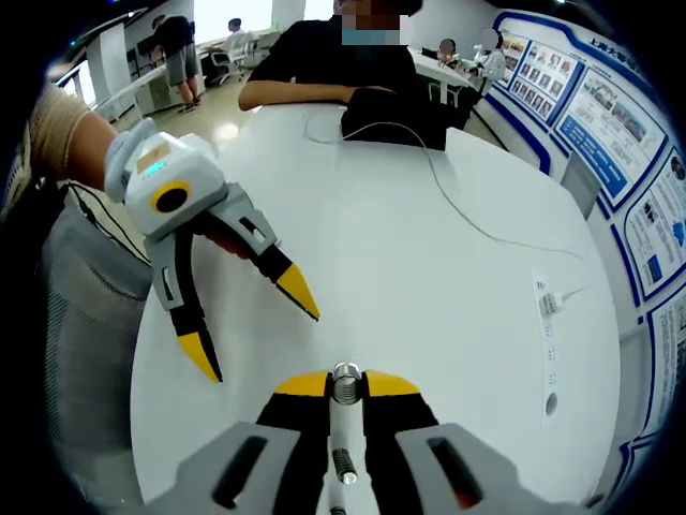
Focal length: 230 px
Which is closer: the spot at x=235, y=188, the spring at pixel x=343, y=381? The spring at pixel x=343, y=381.
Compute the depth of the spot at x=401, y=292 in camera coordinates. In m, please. 0.252 m.
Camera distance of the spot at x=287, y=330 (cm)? 21.5 cm.
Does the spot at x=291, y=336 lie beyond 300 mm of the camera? No.
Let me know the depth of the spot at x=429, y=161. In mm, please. 392 mm.
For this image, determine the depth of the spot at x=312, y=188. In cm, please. 31.1 cm.
